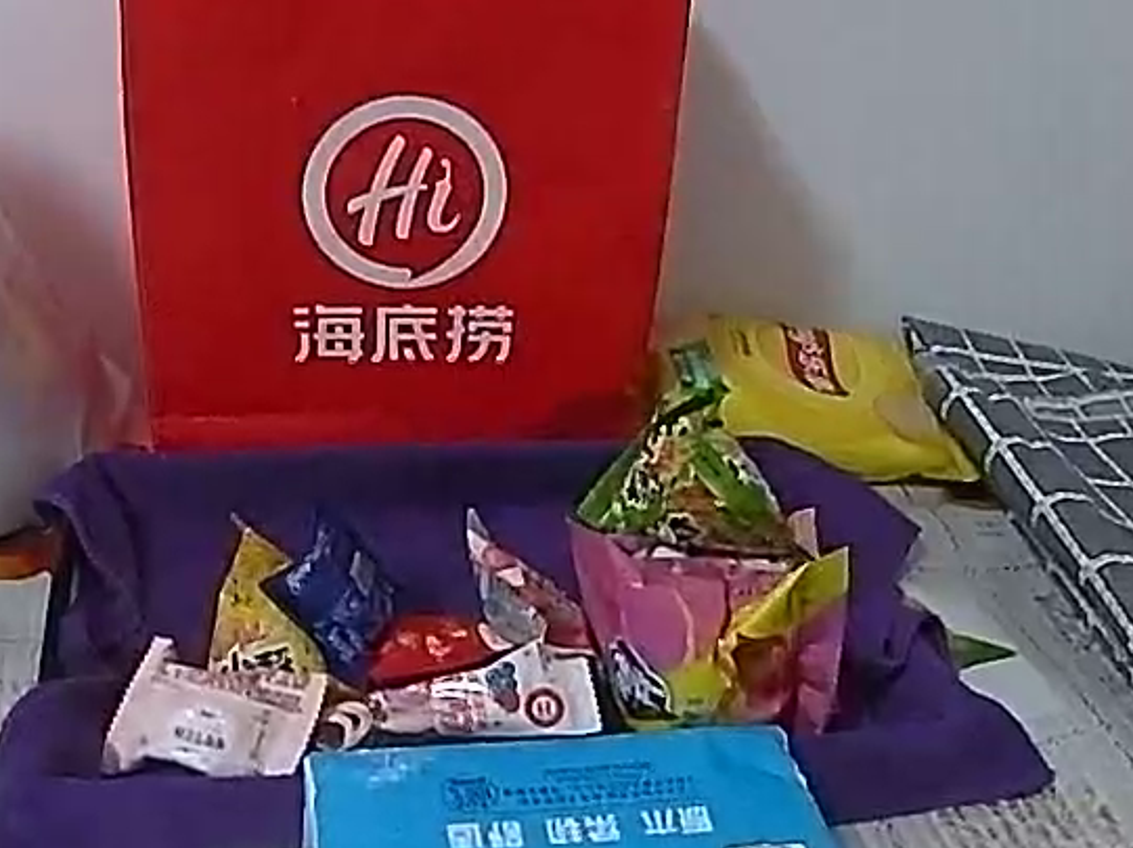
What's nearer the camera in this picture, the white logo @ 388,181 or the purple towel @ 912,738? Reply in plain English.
In this photo, of the white logo @ 388,181 and the purple towel @ 912,738, the one closer to the camera is the purple towel.
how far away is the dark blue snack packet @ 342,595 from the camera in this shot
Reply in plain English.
By my estimate, the dark blue snack packet @ 342,595 is 0.452m from the camera.
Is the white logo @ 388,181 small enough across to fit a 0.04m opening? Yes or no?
no
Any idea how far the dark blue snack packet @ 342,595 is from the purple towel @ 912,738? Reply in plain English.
A straight line from the dark blue snack packet @ 342,595 to the purple towel @ 912,738 would be 0.210m long.
